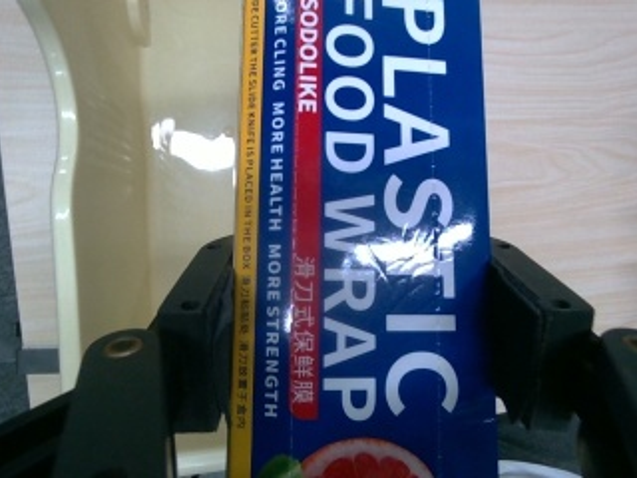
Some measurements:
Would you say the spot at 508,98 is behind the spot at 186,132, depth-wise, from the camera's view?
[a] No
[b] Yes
b
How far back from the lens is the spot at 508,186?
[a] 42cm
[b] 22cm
a
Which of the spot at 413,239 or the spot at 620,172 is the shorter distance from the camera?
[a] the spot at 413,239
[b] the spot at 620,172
a
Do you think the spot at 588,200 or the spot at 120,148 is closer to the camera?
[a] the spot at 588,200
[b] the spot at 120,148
b
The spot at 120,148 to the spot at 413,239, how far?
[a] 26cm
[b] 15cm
a
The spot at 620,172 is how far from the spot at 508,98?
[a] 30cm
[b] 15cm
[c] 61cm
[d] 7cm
b
